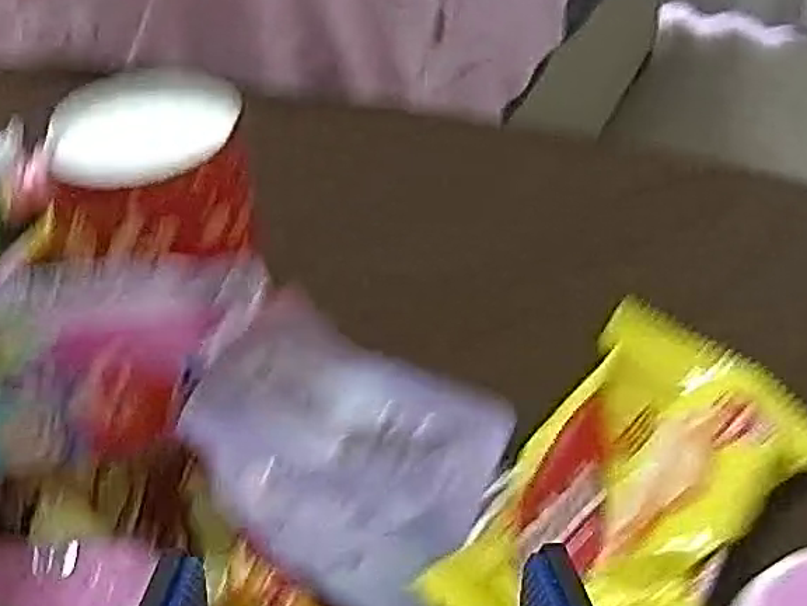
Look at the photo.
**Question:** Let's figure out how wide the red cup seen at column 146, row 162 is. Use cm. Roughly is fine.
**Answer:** ~5 cm

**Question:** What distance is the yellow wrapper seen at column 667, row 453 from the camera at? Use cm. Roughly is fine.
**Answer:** ~23 cm

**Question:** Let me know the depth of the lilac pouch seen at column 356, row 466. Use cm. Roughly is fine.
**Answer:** ~22 cm

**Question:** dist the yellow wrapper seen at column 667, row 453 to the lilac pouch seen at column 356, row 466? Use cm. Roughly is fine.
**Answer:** ~9 cm

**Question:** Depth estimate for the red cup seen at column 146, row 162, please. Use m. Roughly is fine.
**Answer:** ~0.20 m

